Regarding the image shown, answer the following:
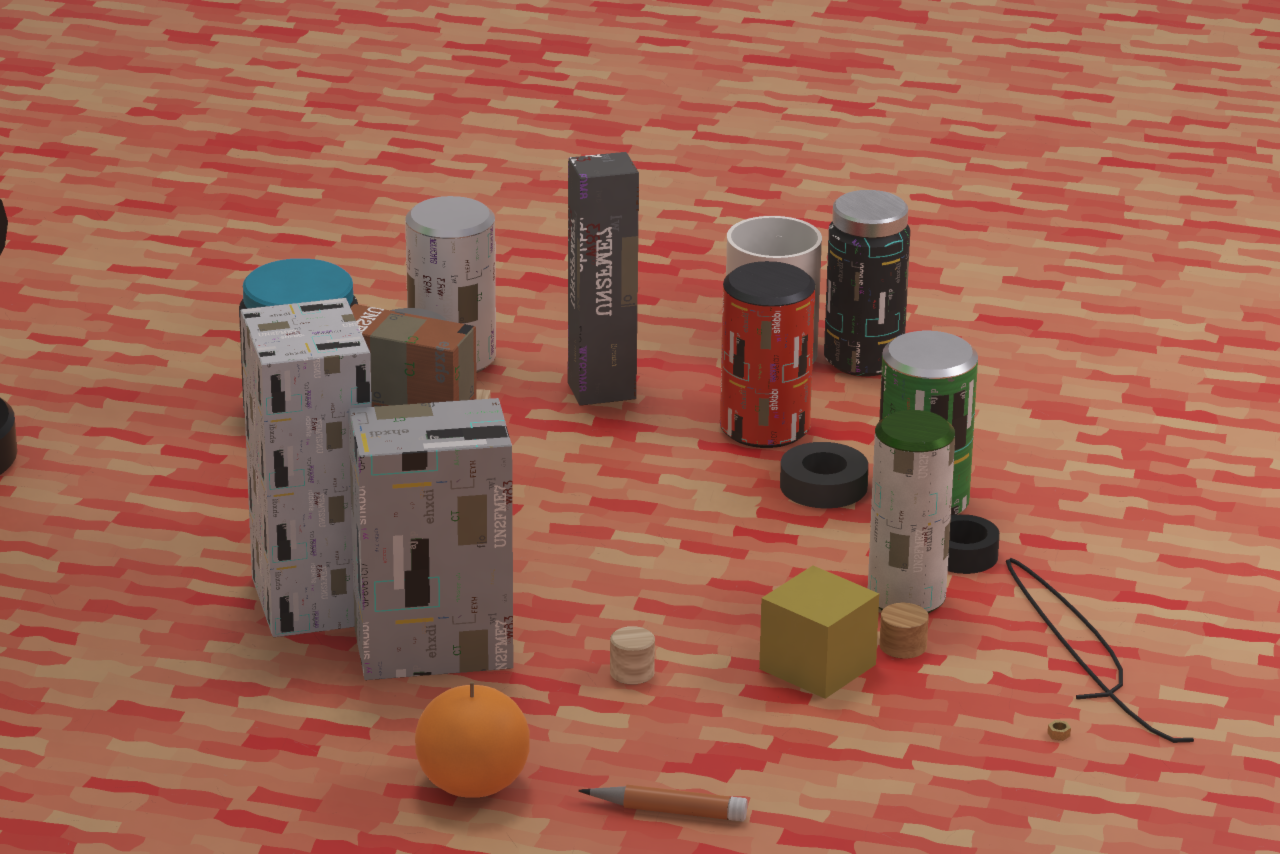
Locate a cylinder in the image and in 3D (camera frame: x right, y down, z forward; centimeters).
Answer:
[632,655], at (-0.5, 14.8, 252.2)

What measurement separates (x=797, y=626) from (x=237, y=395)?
55.8 centimetres

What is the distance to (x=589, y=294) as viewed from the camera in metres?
2.82

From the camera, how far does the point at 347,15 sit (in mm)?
3502

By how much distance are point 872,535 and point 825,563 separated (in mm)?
81

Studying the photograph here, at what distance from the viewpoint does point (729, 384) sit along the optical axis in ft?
9.18

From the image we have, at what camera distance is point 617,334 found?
2.84 m

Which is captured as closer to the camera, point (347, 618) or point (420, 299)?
point (347, 618)

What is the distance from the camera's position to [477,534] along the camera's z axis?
2495mm

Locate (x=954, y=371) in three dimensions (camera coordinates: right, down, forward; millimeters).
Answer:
(215, -38, 2664)

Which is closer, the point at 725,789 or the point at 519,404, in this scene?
the point at 725,789

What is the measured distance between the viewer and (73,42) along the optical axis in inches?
135.50

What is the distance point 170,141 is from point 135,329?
0.34m

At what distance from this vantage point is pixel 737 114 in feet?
10.90

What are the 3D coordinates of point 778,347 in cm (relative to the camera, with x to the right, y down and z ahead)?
(9.9, -5.7, 276.9)

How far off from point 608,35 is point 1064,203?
504 mm

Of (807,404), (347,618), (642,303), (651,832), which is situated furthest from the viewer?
(642,303)

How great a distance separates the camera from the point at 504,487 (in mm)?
2482
